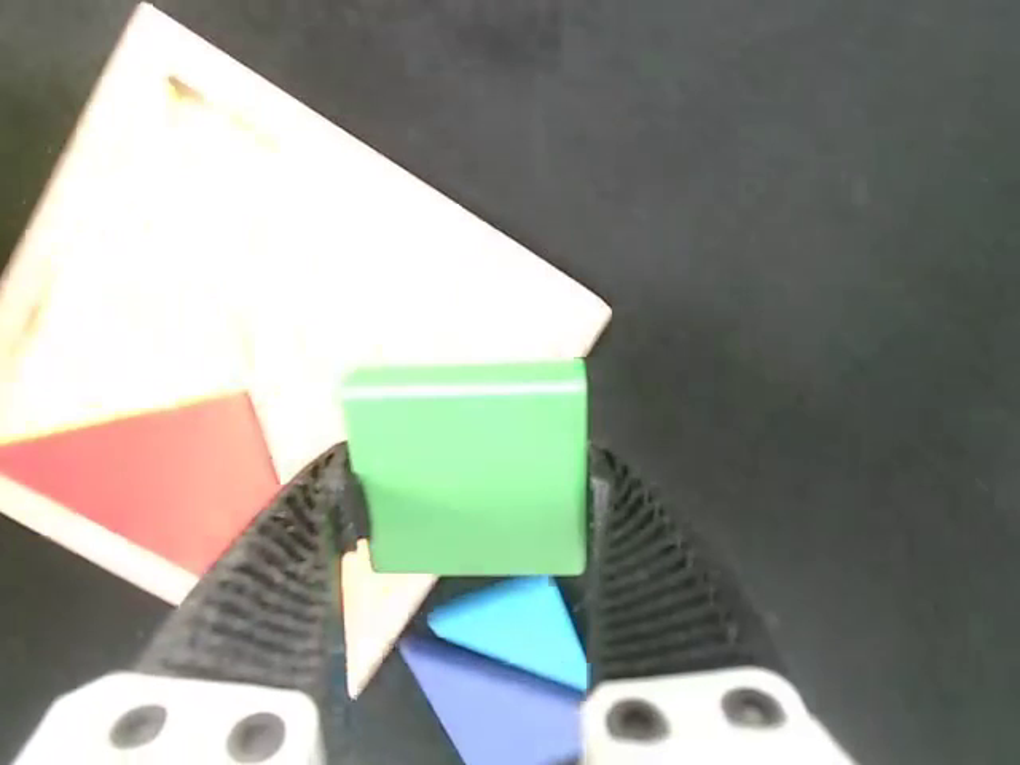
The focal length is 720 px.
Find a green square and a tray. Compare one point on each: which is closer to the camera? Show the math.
Green square: pixel (464, 461), depth ≈ 11.7 cm
Tray: pixel (319, 303), depth ≈ 17.3 cm
Depths: 11.7 < 17.3
Closer to the camera: green square
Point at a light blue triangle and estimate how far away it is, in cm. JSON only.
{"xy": [512, 623], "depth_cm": 18.6}
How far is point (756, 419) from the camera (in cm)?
19.0
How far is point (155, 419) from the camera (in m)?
0.175
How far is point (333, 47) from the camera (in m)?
0.165
